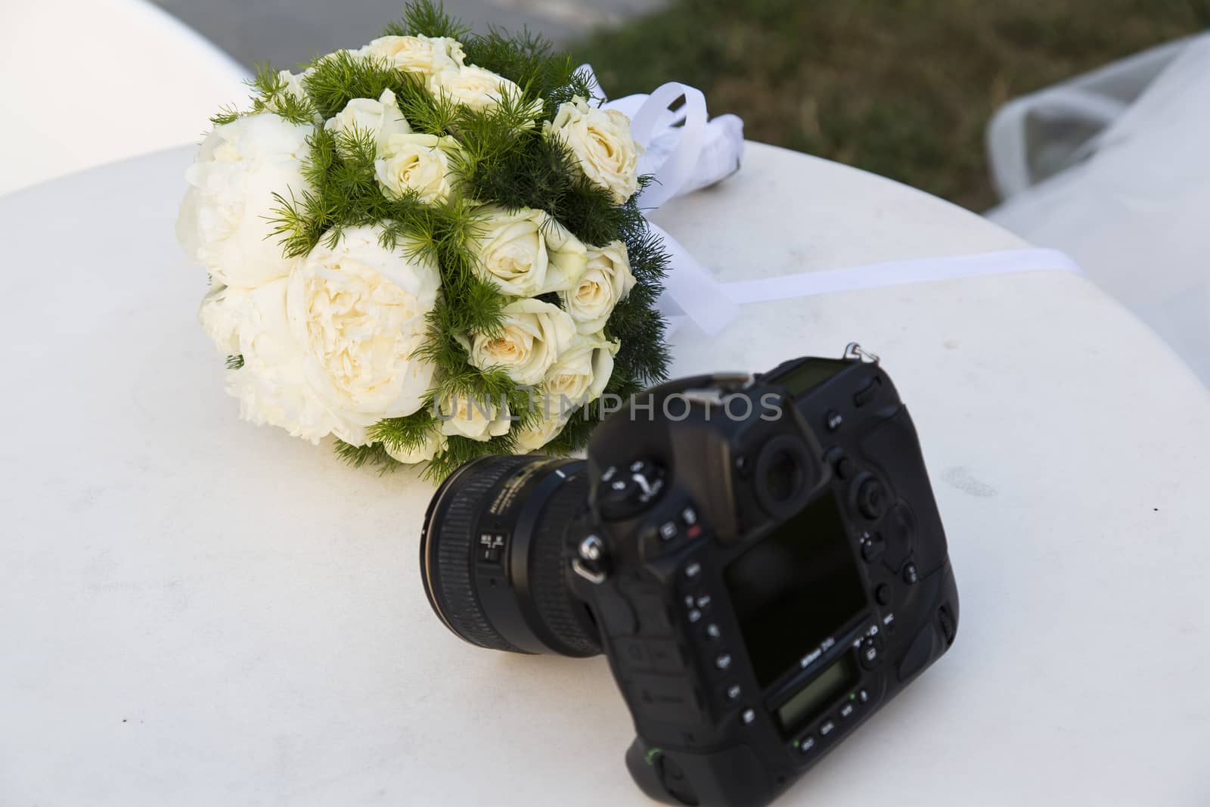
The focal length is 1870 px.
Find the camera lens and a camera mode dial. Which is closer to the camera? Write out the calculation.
Camera lens: at (507, 554), depth ≈ 75.9 cm
Camera mode dial: at (628, 489), depth ≈ 68.5 cm
Depths: 68.5 < 75.9
Answer: camera mode dial
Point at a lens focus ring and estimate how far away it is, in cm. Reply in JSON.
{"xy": [461, 548], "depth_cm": 76.6}
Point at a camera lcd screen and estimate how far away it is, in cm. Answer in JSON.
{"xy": [794, 589], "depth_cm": 71.1}
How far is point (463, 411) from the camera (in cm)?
82.6
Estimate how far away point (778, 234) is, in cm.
102.6
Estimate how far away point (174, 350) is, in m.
0.971
